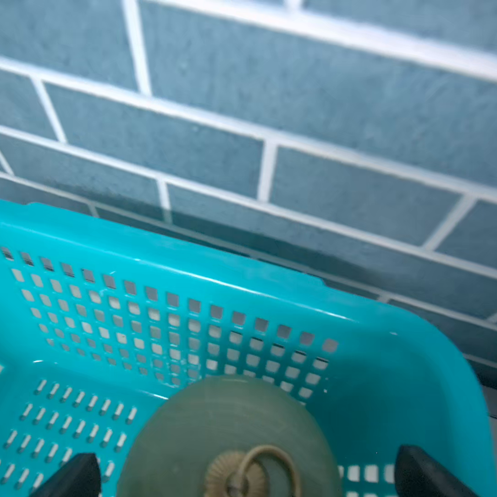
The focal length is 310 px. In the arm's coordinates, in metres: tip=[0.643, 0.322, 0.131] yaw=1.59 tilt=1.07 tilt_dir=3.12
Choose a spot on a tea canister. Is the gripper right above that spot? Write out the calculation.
Tea canister: at (222, 424)
Where the gripper would land: (235, 463)
Offset right in the picture ≈ -0.005 m
Offset up in the picture ≈ 0.013 m
Picture right, in the arm's axes = (cos(yaw), sin(yaw)) = (cos(1.59), sin(1.59)) = (-0.019, 1.000)
Picture up, in the arm's axes = (-sin(yaw), cos(yaw)) = (-1.000, -0.019)
Move = offset right × picture right + offset up × picture up = -0.005 × (-0.019, 1.000) + 0.013 × (-1.000, -0.019) = (-0.013, -0.005) m
Goal = tip + move = (0.643, 0.322) + (-0.013, -0.005) = (0.630, 0.317) m
Distance to move = √((-0.013)² + (-0.005)²) = 0.014 m
Lined up (within 0.02 m)? 0.014 < 0.02, so yes
